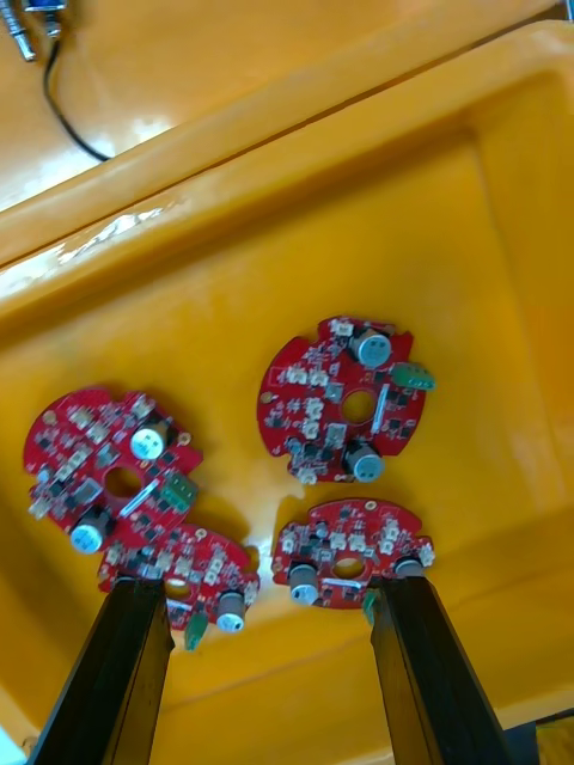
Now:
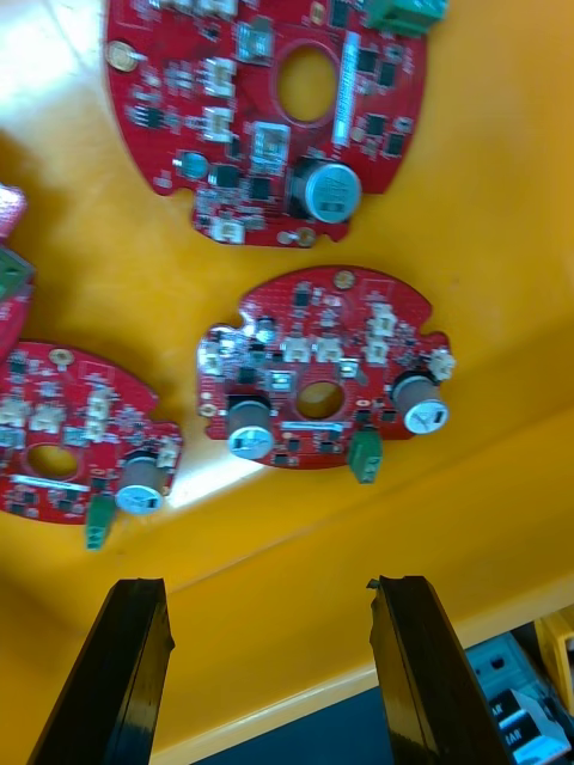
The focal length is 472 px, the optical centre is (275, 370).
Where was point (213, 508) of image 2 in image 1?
[268, 629]
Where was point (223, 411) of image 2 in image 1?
[286, 569]
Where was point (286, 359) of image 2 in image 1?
[331, 545]
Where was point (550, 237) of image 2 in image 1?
[499, 482]
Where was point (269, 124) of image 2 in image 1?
[336, 424]
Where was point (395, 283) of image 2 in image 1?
[400, 509]
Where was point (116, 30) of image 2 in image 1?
[266, 387]
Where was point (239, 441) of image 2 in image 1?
[298, 593]
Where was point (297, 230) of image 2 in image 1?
[345, 474]
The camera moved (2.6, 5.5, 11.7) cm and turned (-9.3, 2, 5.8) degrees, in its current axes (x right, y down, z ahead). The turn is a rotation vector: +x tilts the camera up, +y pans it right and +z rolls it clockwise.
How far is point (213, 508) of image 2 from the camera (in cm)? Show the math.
In image 1: (268, 629)
Lens distortion: small
With the camera's turn undone = (268, 629) rotated by (9.3, -2, -5.8) degrees = (273, 537)
Parallax in x = 273 - 213 = 60 px
Pixels from centre = 273 - 275 = -2 px
Depth = (focal length · move right - pixels from centre · move ahead) / parallax = (472 · 2.6 - (-2) · 11.7) / 60 = (1227.2 - (-23.4)) / 60 = 1250.6 / 60 = 20.8 cm
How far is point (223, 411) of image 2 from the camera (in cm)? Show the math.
In image 1: (286, 569)
Lens distortion: small
With the camera's turn undone = (286, 569) rotated by (9.3, -2, -5.8) degrees = (285, 483)
Parallax in y = 483 - 411 = 72 px
Pixels from centre = 483 - 370 = 113 px
Depth = (focal length · move down - pixels from centre · move ahead) / parallax = (472 · 5.5 - 113 · 11.7) / 72 = (2596 - 1322.1) / 72 = 1273.9 / 72 = 17.7 cm
